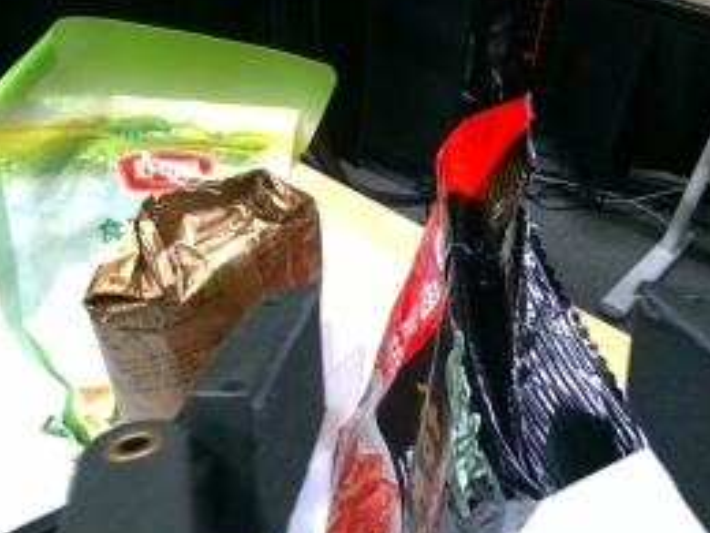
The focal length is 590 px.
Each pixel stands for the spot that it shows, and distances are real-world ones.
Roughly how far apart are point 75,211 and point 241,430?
9.29 inches

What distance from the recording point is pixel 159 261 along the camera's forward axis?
0.182m

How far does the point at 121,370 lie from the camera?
7.52 inches

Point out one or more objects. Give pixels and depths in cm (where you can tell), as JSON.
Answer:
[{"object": "red-and-black bag", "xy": [462, 353]}, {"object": "brown pouch", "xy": [211, 296], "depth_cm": 19.2}]

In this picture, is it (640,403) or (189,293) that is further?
(189,293)

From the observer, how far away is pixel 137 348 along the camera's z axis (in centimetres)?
18.6

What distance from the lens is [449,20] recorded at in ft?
4.950

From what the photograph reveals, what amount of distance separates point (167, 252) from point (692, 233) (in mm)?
1792

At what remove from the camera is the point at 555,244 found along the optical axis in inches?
64.05

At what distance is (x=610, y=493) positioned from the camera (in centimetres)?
31.0

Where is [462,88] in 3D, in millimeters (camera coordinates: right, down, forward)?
(299, -486, 1618)

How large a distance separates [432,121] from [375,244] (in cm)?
128.6

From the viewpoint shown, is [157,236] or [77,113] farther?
[77,113]

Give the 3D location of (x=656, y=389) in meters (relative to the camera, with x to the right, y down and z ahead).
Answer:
(0.047, 0.019, 0.086)

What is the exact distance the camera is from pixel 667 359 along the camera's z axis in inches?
3.26

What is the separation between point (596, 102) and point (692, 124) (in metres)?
0.402

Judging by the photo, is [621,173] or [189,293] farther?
[621,173]

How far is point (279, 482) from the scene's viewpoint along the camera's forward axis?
78mm
